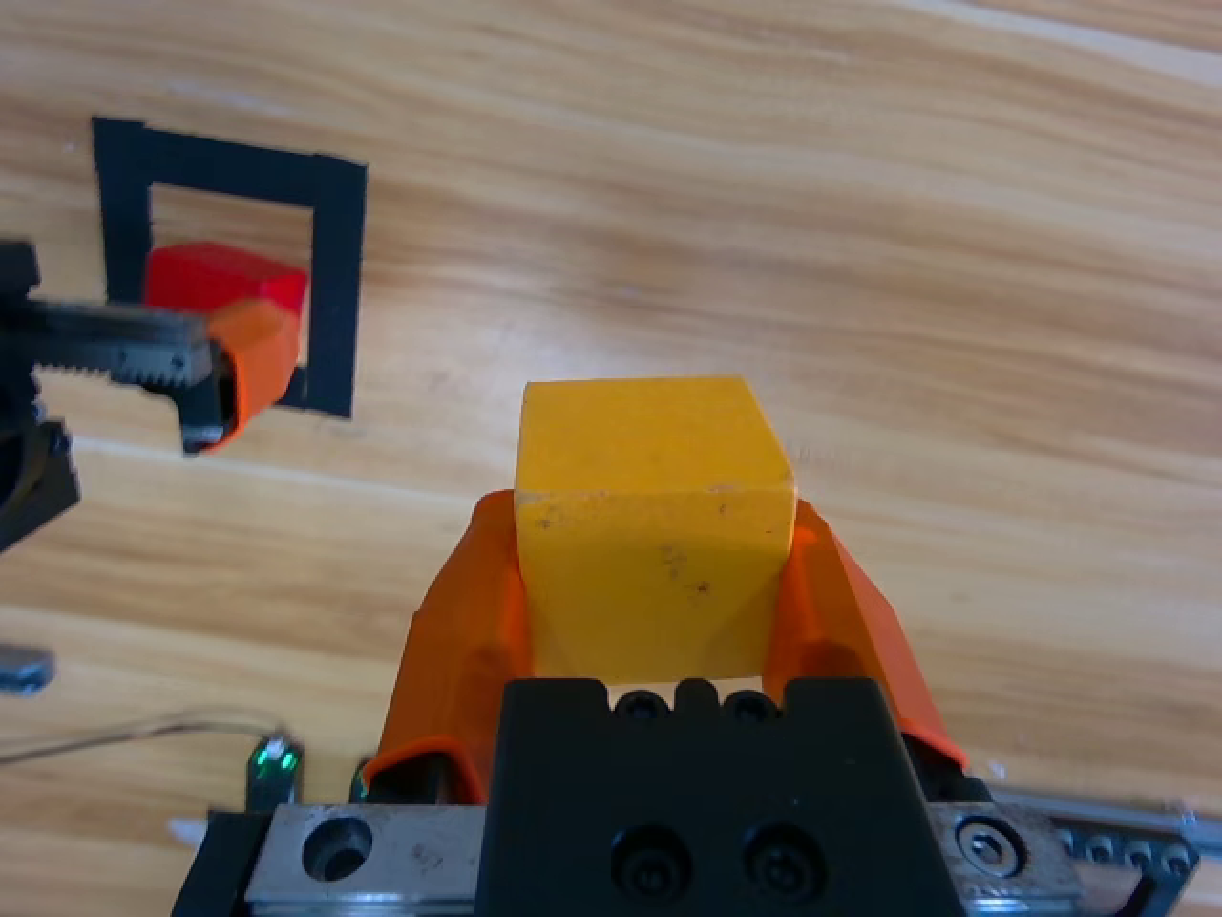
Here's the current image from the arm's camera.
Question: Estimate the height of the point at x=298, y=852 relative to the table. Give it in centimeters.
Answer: 24.6 cm

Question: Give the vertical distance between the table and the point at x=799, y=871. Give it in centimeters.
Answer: 25.3 cm

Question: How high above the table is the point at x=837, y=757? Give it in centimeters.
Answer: 24.4 cm

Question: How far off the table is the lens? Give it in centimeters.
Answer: 30.4 cm

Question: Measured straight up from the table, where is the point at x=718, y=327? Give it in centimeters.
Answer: 0.0 cm

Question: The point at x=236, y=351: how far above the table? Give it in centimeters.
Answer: 11.3 cm

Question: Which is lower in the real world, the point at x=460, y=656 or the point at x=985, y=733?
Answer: the point at x=985, y=733

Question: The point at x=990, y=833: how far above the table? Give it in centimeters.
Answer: 24.4 cm

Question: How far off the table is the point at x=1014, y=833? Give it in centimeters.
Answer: 24.4 cm

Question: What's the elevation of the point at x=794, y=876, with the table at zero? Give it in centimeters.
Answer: 25.3 cm

